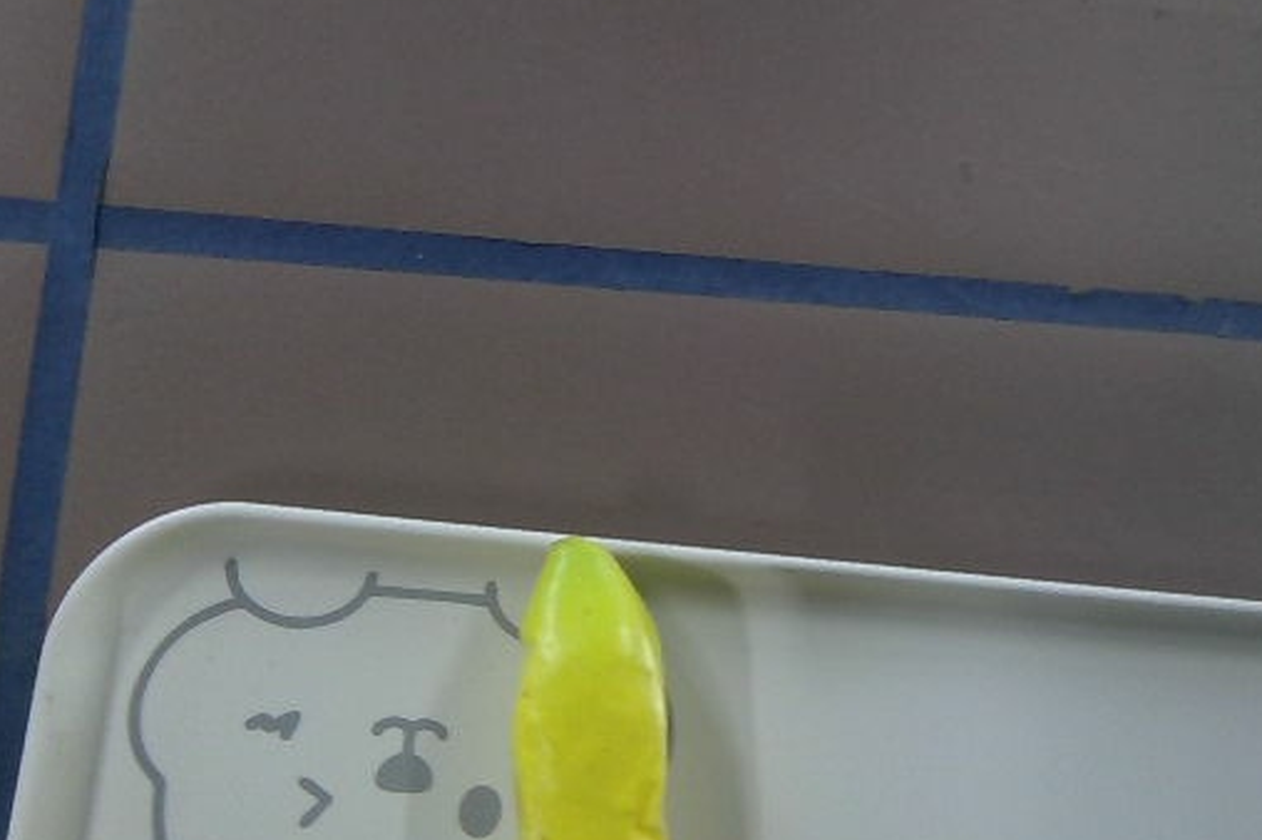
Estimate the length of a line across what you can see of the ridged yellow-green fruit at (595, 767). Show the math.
Physical size ≈ 2.9 cm
Endpoints: (518, 770), (664, 765)
Size in pixels = √((664 − 518)² + (770 − 765)²) = 146 px
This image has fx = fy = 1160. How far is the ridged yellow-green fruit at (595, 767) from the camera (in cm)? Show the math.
Depth = focal length × physical size ÷ size in pixels = 1160 × 2.9 ÷ 146 = 23.0 cm
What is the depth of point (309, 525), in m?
0.247
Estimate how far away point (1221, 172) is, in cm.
30.4
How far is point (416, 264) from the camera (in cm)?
26.7
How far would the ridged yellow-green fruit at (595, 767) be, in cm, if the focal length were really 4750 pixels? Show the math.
Depth = focal length × physical size ÷ size in pixels = 4750 × 2.9 ÷ 146 = 94.3 cm
